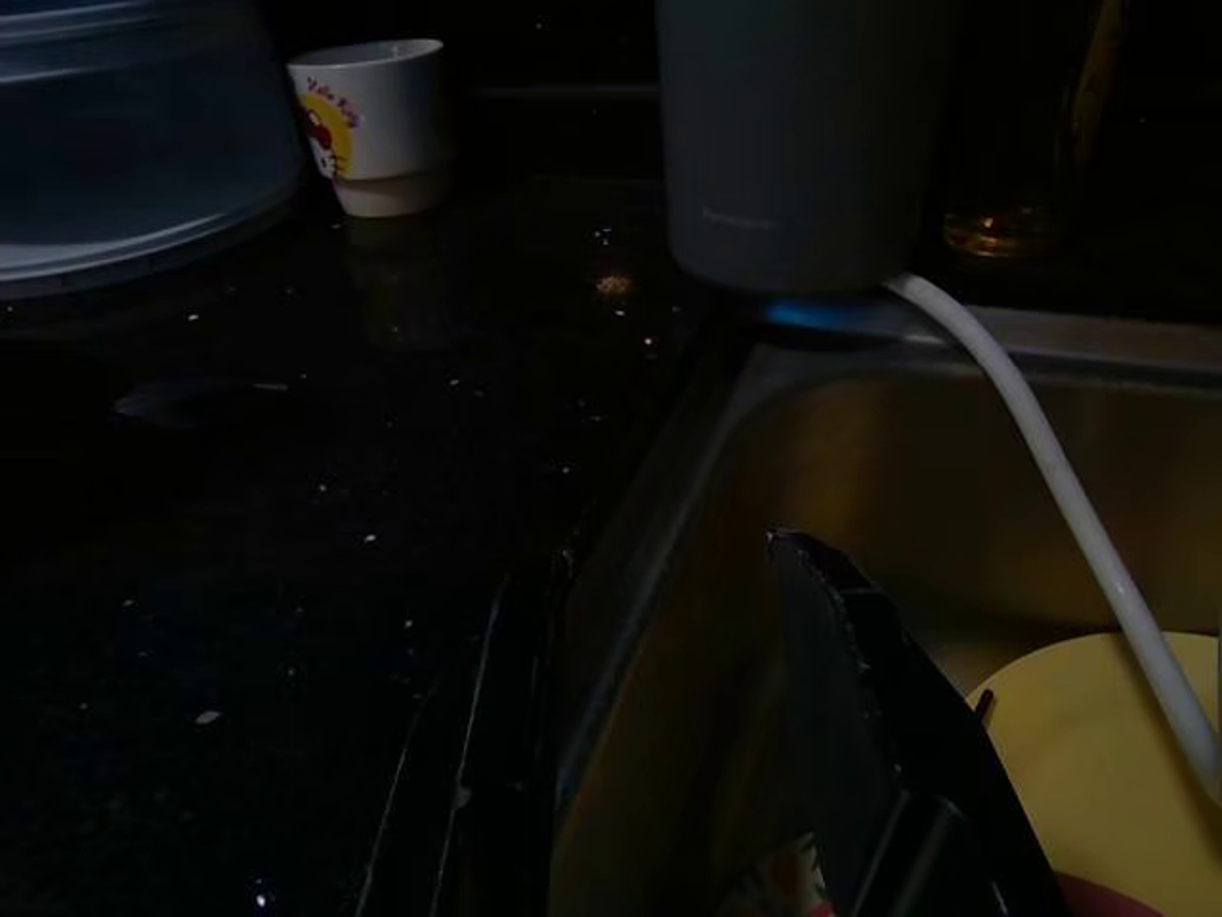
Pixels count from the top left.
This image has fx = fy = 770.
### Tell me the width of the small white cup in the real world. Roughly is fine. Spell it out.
Seventy-nine millimetres

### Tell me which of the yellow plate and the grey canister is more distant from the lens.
The yellow plate

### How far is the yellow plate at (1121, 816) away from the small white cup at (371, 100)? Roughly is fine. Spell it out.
Four hundred ninety-six millimetres

